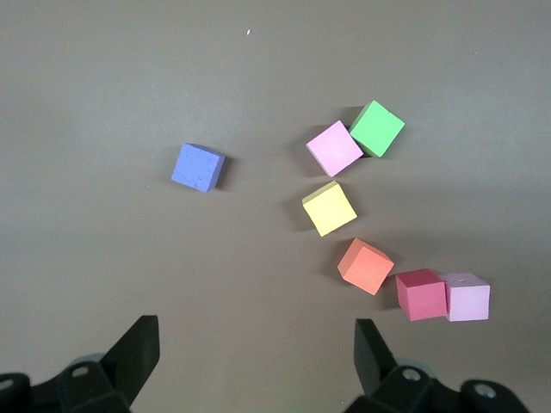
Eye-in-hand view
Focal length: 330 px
- Turned a quarter turn clockwise, would the yellow cube at (328, 206) sit above the deep pink block at (422, 292) in the picture?
- yes
- In a mirror-image copy of this picture, where would the yellow cube at (328, 206) be relative to the deep pink block at (422, 292): left or right?
- right
- Suppose the photo is turned upside down. Does the yellow cube at (328, 206) end up nearer the bottom than the deep pink block at (422, 292)?
- yes
